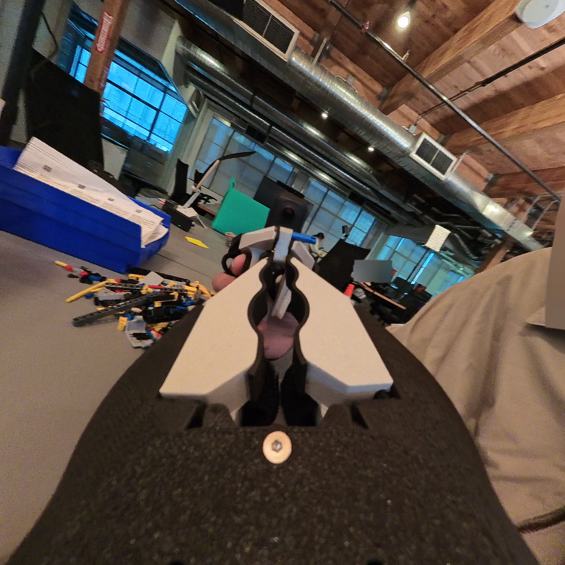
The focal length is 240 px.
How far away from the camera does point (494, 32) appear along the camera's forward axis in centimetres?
197.5

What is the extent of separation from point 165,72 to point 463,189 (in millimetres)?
5710

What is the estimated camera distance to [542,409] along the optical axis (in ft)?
0.746

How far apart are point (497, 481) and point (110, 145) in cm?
590.3

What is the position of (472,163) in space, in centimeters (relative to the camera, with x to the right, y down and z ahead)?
(315.0, -196.6, 392.5)

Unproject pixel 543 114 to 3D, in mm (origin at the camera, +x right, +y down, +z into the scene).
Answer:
(2829, -1816, 2565)

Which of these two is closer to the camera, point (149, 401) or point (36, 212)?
point (149, 401)

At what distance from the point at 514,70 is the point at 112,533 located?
4125mm

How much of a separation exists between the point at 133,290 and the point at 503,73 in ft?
12.844

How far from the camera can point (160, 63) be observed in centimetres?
419.4

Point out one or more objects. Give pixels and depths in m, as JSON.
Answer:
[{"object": "beige sleeve", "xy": [473, 351], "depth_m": 0.297}, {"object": "blue bin", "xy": [70, 223], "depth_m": 0.387}, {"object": "grey table", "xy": [36, 351], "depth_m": 0.230}, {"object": "blue pin", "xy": [302, 239], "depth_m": 0.152}]

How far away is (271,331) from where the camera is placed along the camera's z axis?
0.260 meters

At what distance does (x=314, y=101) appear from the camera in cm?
329.9

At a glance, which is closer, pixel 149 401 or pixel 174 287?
pixel 149 401

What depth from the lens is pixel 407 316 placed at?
3599mm

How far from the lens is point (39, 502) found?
146mm

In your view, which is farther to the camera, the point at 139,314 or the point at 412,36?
the point at 412,36

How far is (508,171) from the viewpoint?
12.320ft
